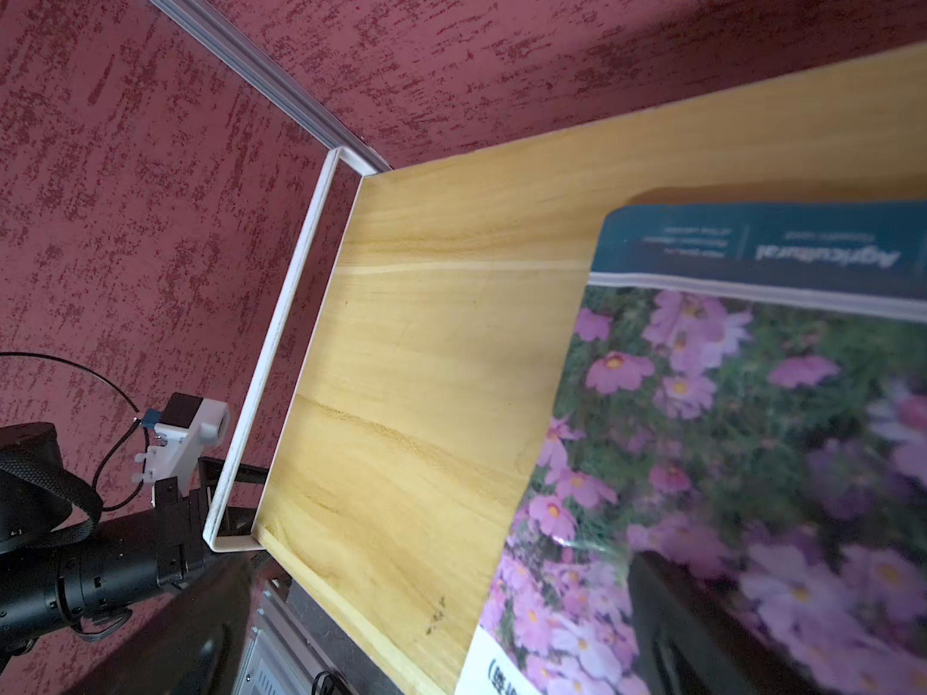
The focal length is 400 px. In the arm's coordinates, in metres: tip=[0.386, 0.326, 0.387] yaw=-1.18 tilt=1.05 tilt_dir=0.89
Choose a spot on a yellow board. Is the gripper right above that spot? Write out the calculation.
Yellow board: pixel (424, 371)
Where the gripper would land: (499, 572)
Offset right in the image ≈ -0.034 m
Offset up in the image ≈ 0.067 m
Image right, in the arm's axes = (cos(yaw), sin(yaw)) = (cos(-1.18), sin(-1.18)) = (0.381, -0.925)
Image up, in the arm's axes = (-sin(yaw), cos(yaw)) = (0.925, 0.381)
Move = offset right × image right + offset up × image up = -0.034 × (0.381, -0.925) + 0.067 × (0.925, 0.381) = (0.049, 0.057) m
Target = tip + move = (0.386, 0.326) + (0.049, 0.057) = (0.435, 0.383) m
Distance to move = √(0.049² + 0.057²) = 0.075 m
Lined up (within 0.02 m)? 0.075 ≥ 0.02, so no
